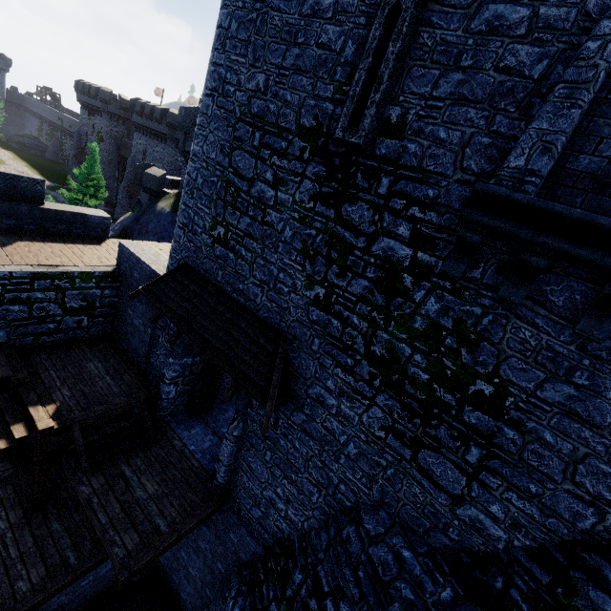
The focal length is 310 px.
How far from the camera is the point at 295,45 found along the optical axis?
642cm

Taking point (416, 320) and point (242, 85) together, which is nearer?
point (416, 320)

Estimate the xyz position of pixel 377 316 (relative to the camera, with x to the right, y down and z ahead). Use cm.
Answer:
(140, 21, 594)

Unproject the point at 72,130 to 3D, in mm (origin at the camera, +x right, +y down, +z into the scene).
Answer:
(-48208, -36180, 63094)

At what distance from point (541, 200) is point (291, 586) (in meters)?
9.20

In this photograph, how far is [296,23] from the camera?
6359 millimetres

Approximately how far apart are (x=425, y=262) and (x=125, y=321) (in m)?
11.0

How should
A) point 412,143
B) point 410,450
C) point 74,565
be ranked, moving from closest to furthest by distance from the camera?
point 412,143, point 410,450, point 74,565

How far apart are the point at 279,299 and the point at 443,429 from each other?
4309mm

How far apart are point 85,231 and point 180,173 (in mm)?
34510

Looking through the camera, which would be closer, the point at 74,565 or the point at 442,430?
the point at 442,430

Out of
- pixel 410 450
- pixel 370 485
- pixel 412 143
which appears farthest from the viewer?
pixel 370 485

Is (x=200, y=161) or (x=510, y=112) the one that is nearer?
(x=510, y=112)

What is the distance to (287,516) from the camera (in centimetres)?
783

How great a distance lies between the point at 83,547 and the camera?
8.65 m

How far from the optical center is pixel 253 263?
7691mm

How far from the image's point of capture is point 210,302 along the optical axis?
8.39 m

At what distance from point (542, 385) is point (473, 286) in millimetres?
1746

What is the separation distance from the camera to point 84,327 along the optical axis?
11.4 metres

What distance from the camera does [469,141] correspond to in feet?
15.8

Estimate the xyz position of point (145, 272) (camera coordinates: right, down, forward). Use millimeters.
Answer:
(-5480, -1129, 10469)

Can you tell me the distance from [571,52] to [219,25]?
7.70 m

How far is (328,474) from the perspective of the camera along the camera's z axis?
6961 millimetres
